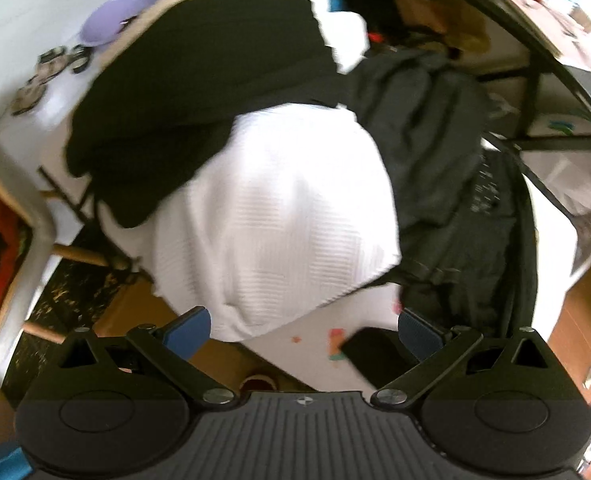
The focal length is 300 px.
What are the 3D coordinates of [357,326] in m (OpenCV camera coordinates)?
(0.077, 0.110, 0.362)

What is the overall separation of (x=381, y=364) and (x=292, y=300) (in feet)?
0.480

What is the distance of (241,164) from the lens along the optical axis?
31.2 cm

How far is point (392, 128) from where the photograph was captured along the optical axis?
1.103 feet

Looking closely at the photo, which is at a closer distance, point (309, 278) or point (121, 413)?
point (121, 413)

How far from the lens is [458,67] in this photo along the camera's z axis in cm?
37.0

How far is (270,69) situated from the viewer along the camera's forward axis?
297 millimetres

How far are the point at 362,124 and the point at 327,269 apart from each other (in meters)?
0.180

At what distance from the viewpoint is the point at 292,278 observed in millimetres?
329

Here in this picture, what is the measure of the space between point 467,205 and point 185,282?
359mm

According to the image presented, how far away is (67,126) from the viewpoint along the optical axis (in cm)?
39.4

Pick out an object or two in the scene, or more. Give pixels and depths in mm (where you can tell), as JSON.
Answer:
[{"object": "black-framed table", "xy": [542, 95]}, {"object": "crumpled dark grey garment", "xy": [442, 155], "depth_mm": 338}, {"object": "folded black garment", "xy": [207, 79], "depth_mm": 276}, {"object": "white ribbed garment", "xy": [271, 223], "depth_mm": 320}, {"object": "white table", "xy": [315, 359], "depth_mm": 354}, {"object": "purple cap", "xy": [115, 16], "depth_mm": 968}]

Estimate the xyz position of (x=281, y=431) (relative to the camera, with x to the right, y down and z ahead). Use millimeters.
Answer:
(-3, 38, 50)

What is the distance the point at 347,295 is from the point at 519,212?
0.311m

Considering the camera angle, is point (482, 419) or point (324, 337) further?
point (324, 337)

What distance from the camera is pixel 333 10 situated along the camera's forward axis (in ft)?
1.587

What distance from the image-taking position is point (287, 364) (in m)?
0.351

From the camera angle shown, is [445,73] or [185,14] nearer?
[185,14]
